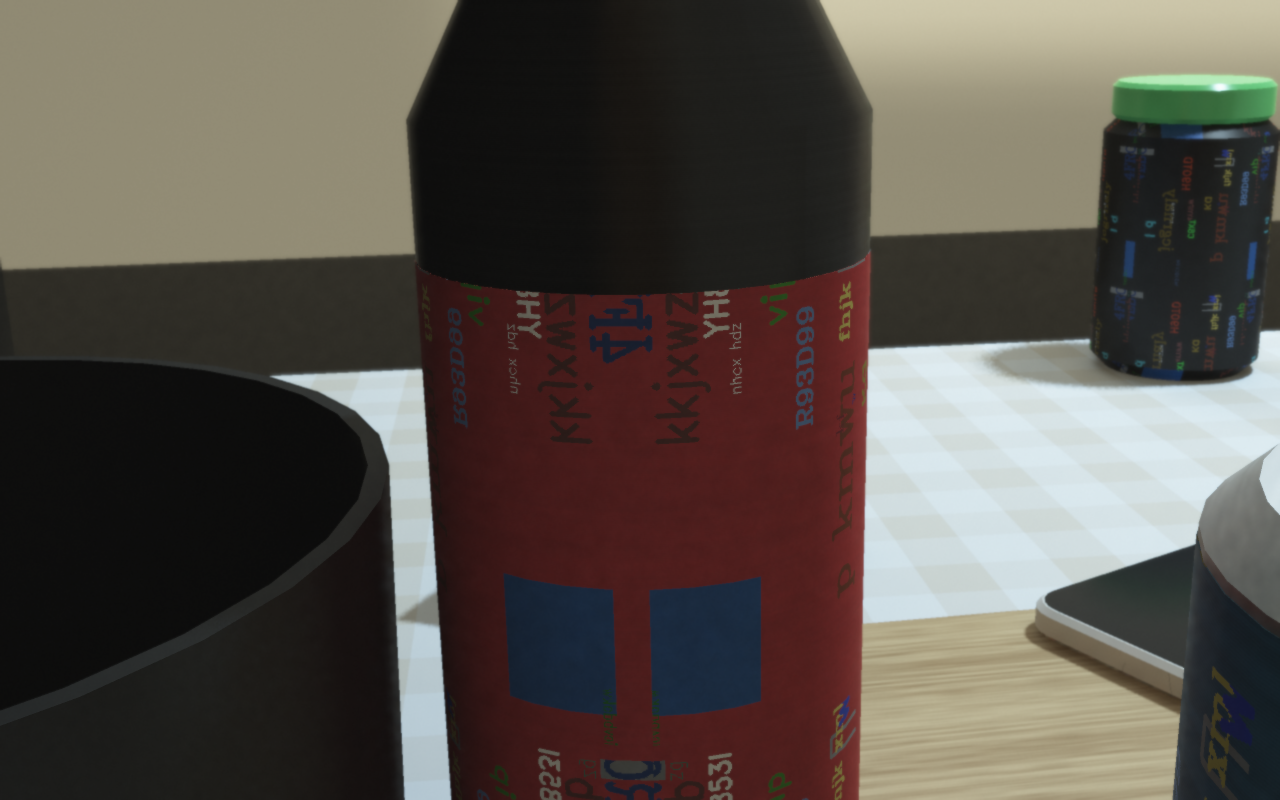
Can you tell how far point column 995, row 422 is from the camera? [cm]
~53.8 centimeters
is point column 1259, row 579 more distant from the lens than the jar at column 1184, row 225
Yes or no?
No
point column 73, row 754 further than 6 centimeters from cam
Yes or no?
Yes
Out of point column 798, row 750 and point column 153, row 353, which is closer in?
Point column 798, row 750
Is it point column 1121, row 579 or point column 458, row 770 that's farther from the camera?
Point column 1121, row 579
